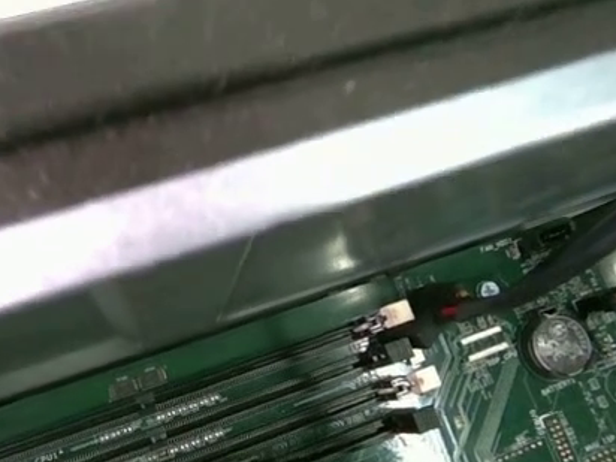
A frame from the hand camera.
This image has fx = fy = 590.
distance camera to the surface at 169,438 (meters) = 0.170
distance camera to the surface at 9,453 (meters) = 0.159
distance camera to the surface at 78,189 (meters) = 0.038
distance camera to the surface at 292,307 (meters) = 0.190
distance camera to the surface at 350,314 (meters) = 0.191
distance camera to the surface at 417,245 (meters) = 0.186
